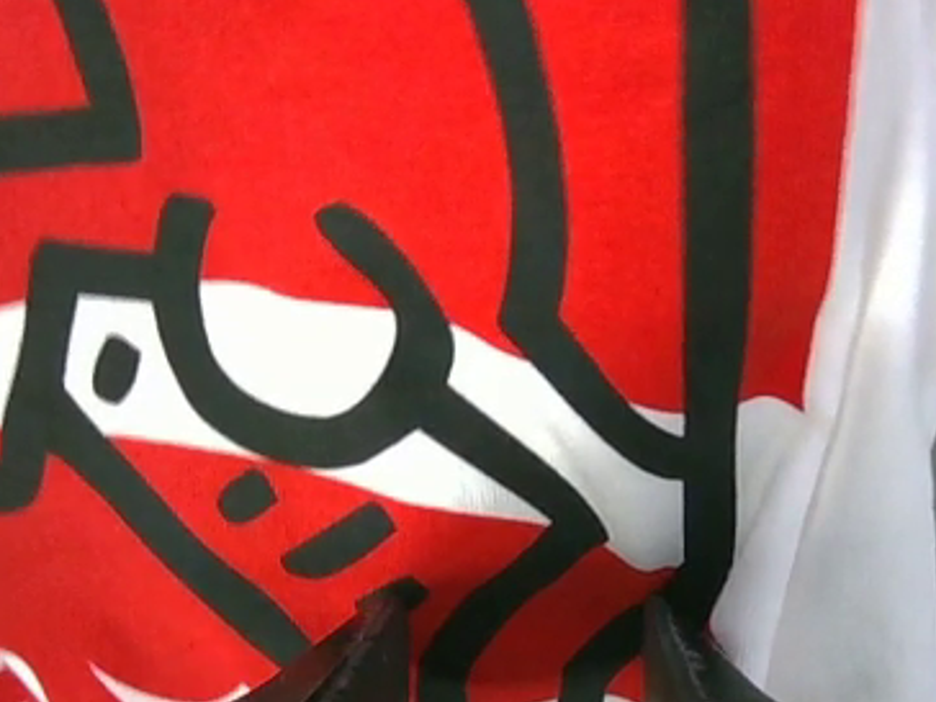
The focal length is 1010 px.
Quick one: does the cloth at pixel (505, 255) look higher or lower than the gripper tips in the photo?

higher

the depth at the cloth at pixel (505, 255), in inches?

4.7 inches

